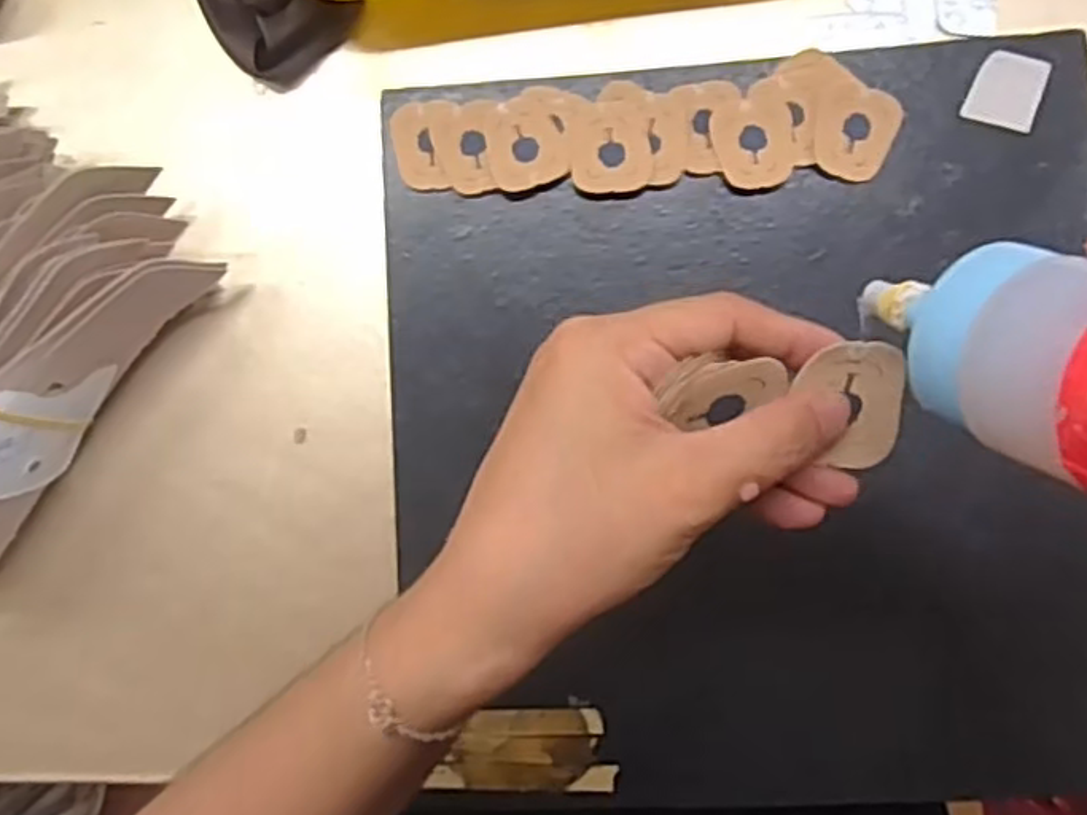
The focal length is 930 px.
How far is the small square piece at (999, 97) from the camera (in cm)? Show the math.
Edge pixels: (971, 82), (1042, 101)
Real size ≈ 3.0 cm
Size in pixels = sqrt((1042 - 971)^2 + (101 - 82)^2) = 73 px
Depth = focal length * real size / size in pixels = 930 * 3.0 / 73 = 38.2 cm
